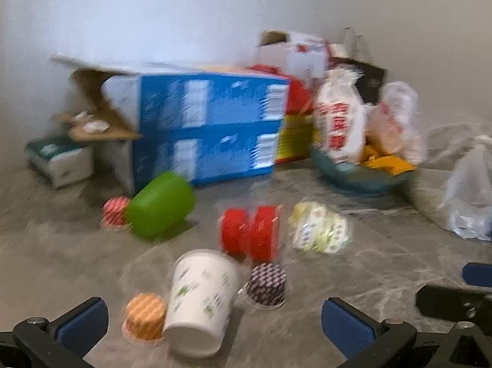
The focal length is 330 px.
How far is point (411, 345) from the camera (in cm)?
8.1
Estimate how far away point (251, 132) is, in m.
0.60
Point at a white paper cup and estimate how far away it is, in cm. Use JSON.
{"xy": [201, 302], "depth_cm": 27.1}
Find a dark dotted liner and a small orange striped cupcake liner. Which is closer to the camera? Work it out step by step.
Dark dotted liner: pixel (264, 282), depth ≈ 34.0 cm
Small orange striped cupcake liner: pixel (145, 316), depth ≈ 28.6 cm
Compare the depths: 28.6 < 34.0
Closer: small orange striped cupcake liner
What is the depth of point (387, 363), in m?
0.07
